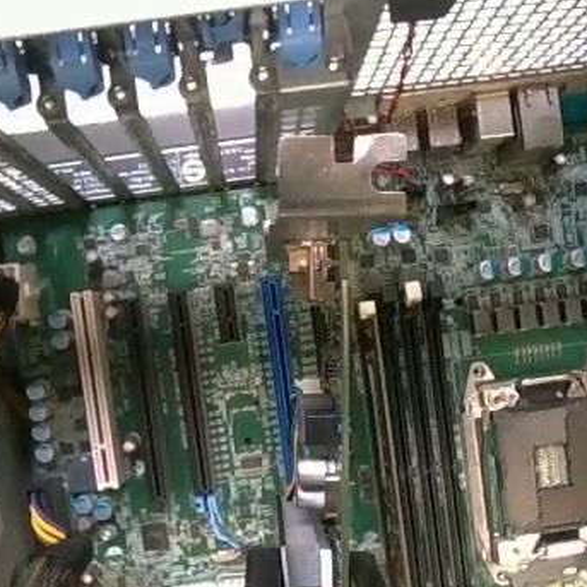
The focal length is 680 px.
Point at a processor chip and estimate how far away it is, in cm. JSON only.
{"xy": [548, 445], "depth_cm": 30.2}
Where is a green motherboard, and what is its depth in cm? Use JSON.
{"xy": [526, 252], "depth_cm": 30.1}
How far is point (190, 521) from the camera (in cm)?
30.3
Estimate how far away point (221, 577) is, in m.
0.302
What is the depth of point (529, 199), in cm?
28.9
